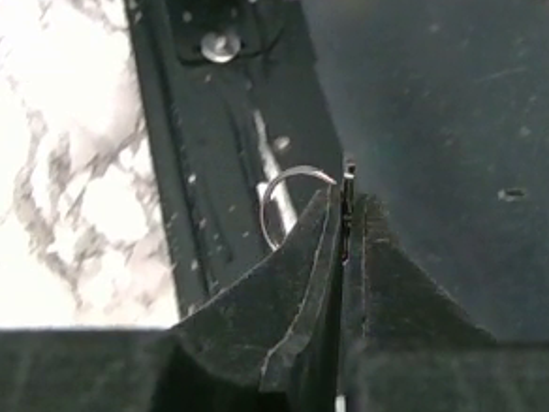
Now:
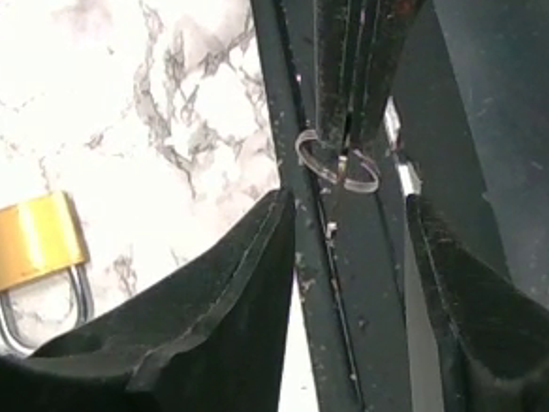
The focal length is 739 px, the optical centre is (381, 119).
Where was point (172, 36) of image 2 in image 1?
[57, 138]
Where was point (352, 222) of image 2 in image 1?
hidden
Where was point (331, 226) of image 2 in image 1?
hidden
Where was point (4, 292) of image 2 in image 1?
out of view
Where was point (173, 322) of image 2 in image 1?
on the gripper
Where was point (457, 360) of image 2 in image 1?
on the gripper
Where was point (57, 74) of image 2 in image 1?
out of view
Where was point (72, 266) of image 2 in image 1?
out of view
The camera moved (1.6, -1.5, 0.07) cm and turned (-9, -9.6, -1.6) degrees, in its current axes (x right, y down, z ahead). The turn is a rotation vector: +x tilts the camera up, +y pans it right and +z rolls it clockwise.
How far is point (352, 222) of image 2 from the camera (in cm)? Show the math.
Match in image 1: hidden, so can't triangulate
Depth ≈ 52.8 cm
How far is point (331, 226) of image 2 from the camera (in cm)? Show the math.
Match in image 1: hidden, so can't triangulate
Depth ≈ 52.5 cm
